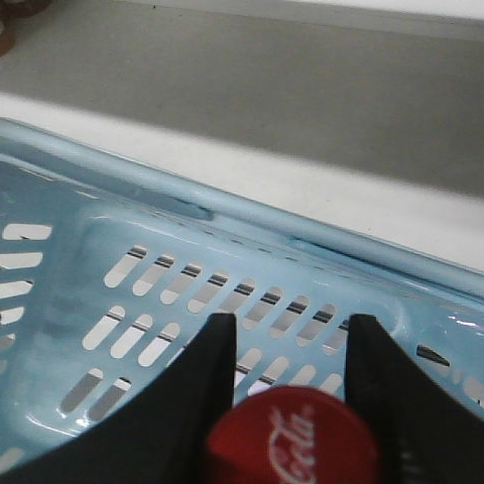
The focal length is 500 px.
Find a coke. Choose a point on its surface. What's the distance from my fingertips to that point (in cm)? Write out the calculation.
Where the fingertips would meet: at (294, 352), depth ≈ 12.0 cm
Coke: at (294, 442), depth ≈ 7.4 cm
Ahead = object depth − fingertip depth = 7.4 − 12.0 = -4.6 cm
Right of the fingertips ≈ 0.0 cm
Down from the fingertips ≈ 0.2 cm
Total distance = √(ahead² + right² + down²) = √((-4.6)² + 0.0² + 0.2²) = 4.6 cm
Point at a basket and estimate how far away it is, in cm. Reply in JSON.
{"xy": [481, 296], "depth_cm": 16.9}
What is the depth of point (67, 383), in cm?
32.6
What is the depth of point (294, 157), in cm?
47.3
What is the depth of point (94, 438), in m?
0.07
